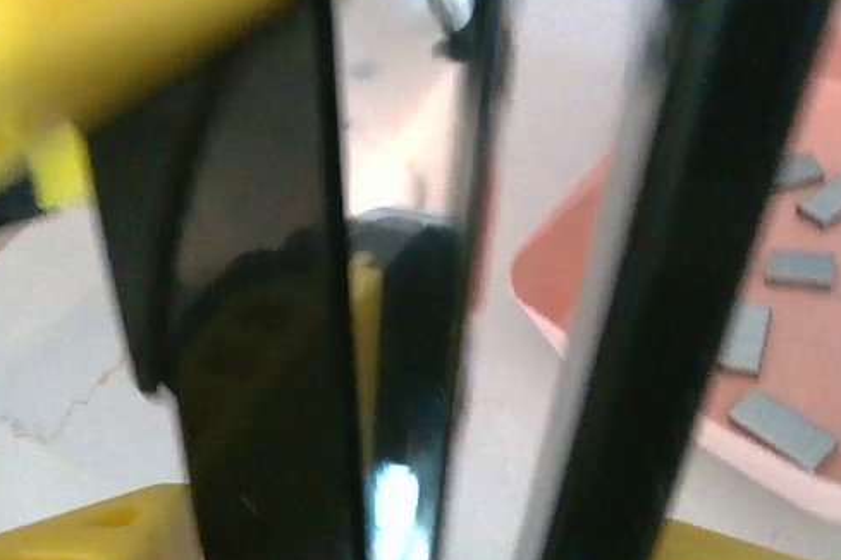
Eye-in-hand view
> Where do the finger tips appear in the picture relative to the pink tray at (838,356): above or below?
below
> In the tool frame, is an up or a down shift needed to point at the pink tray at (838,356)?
down
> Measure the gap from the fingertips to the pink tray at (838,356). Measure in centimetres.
approximately 19.4 cm
